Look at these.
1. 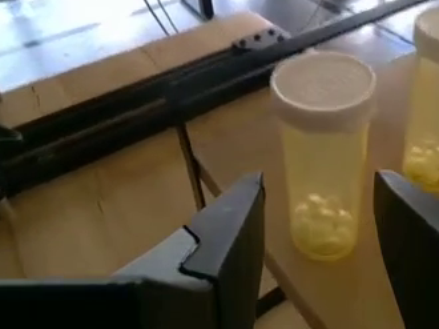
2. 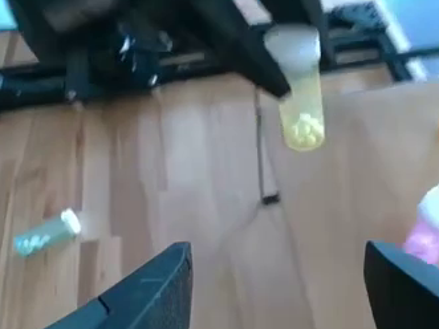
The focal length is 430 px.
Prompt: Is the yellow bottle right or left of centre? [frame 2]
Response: Right

